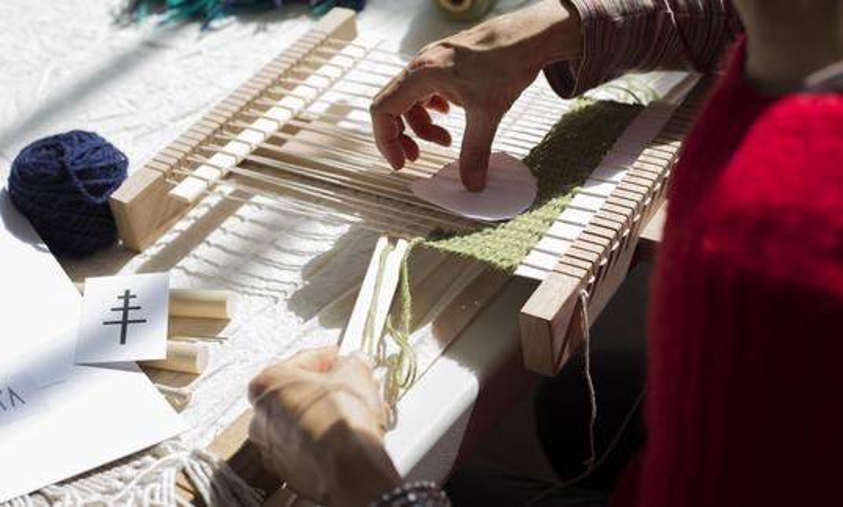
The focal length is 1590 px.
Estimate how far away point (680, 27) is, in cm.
118.3
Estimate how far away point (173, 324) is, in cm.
108.4
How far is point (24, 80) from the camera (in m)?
1.352
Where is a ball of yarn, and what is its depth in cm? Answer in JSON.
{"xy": [69, 190], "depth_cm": 111.7}
